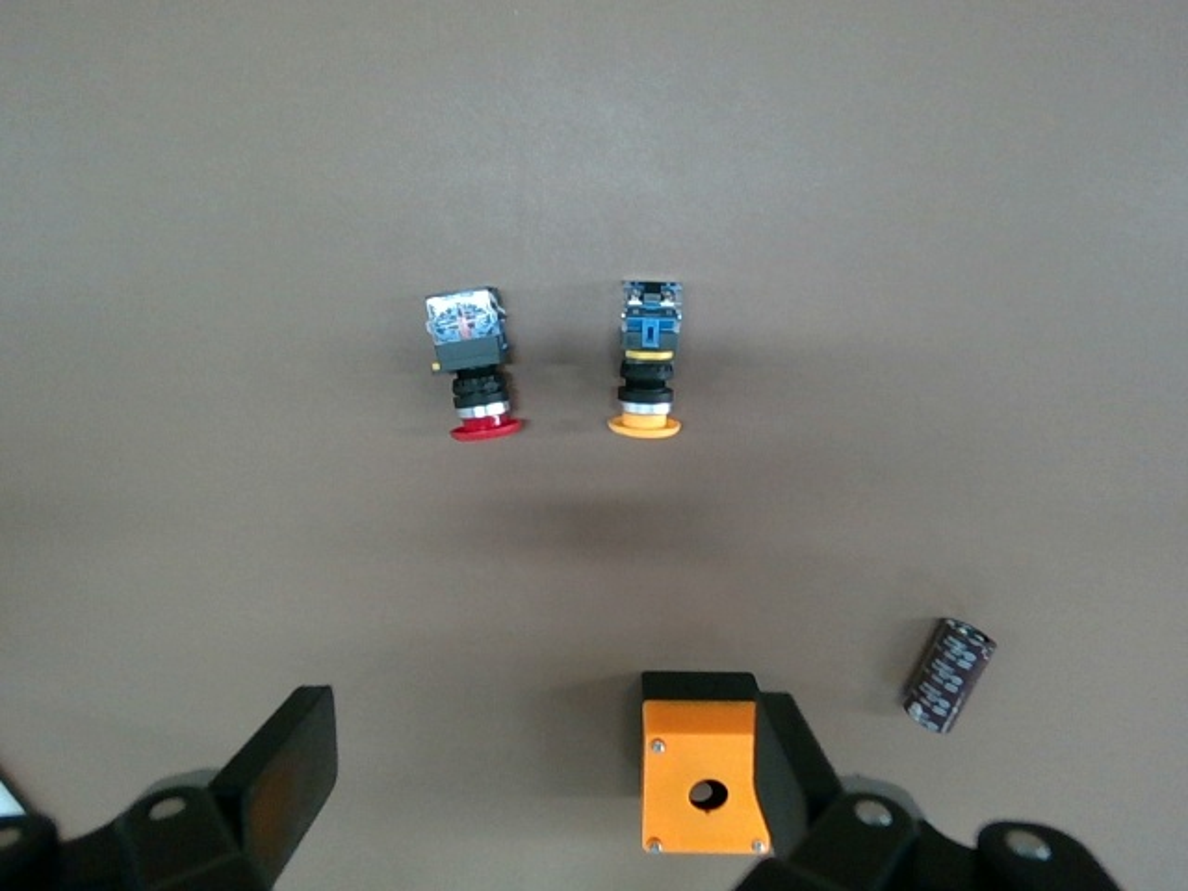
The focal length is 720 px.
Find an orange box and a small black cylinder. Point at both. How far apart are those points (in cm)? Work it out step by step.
Orange box: pixel (702, 786), depth ≈ 40.2 cm
Small black cylinder: pixel (949, 676), depth ≈ 41.8 cm
Difference in the image plane ≈ 15.7 cm
Depth difference = 41.8 - 40.2 = 1.6 cm
Distance = √(difference in the image plane² + depth difference²) = √(15.7² + 1.6²) = 15.8 cm
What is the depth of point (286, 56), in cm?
36.0
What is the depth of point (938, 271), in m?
0.382
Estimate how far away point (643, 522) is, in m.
0.421
